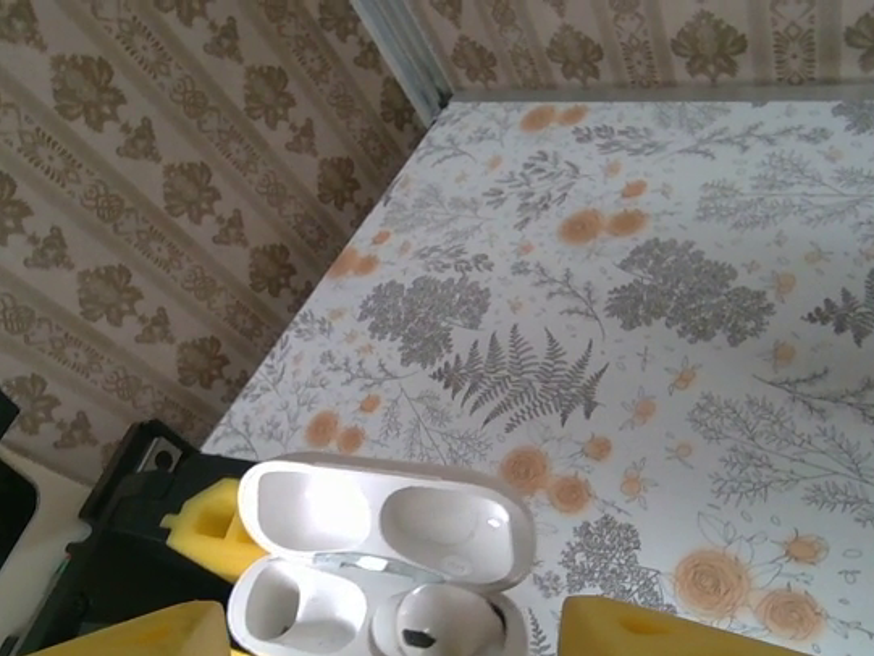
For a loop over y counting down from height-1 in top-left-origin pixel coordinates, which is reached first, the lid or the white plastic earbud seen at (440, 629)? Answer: the white plastic earbud
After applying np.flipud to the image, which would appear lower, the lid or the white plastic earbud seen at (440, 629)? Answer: the lid
